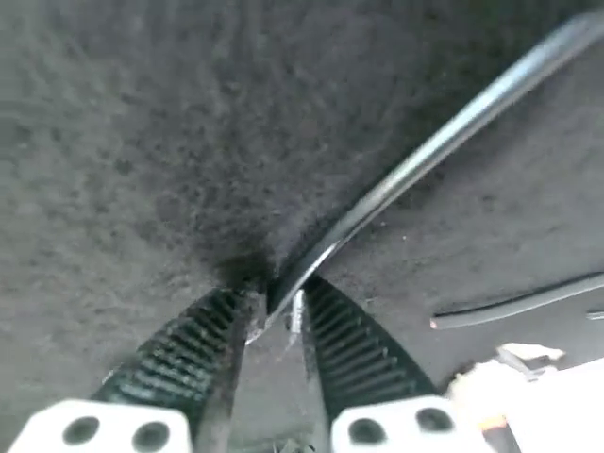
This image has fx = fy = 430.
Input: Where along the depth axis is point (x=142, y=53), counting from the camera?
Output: 6.1 cm
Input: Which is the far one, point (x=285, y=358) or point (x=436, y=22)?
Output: point (x=285, y=358)
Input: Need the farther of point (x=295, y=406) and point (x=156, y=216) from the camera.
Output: point (x=295, y=406)
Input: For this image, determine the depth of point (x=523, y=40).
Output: 7.2 cm
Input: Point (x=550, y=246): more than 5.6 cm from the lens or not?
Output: yes
